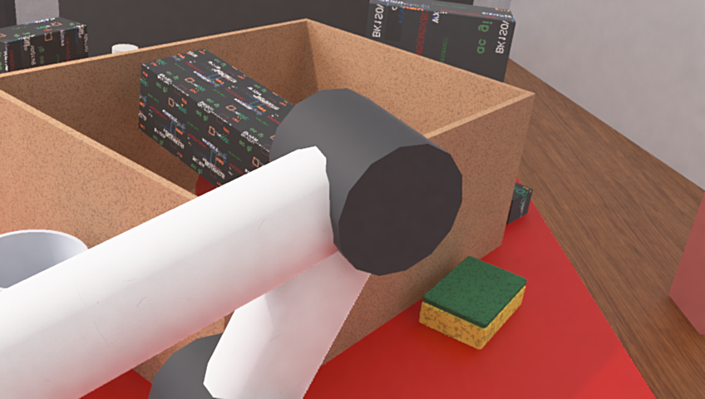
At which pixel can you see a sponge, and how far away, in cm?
(472, 302), 67.5 cm

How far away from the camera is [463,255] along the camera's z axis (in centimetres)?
76.4

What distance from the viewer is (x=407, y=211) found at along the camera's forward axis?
359 mm

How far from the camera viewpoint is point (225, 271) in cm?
32.4

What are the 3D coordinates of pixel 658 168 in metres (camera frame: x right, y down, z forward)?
(1.341, -0.137, 3.431)

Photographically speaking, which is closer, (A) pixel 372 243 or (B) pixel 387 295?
(A) pixel 372 243

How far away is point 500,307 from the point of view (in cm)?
67.3

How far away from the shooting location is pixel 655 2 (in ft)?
11.521

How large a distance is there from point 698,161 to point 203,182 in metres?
3.009

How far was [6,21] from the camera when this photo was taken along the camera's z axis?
7.429 ft

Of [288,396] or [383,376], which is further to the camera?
[383,376]

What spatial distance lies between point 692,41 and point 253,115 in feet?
10.227

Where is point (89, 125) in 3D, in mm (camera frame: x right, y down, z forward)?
(-243, -69, 722)

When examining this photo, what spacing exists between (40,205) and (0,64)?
7.57 inches

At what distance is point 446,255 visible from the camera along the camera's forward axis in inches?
28.79

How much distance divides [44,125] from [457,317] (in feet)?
1.186

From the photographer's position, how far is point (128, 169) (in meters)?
0.519

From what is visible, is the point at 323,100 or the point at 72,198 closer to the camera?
the point at 323,100
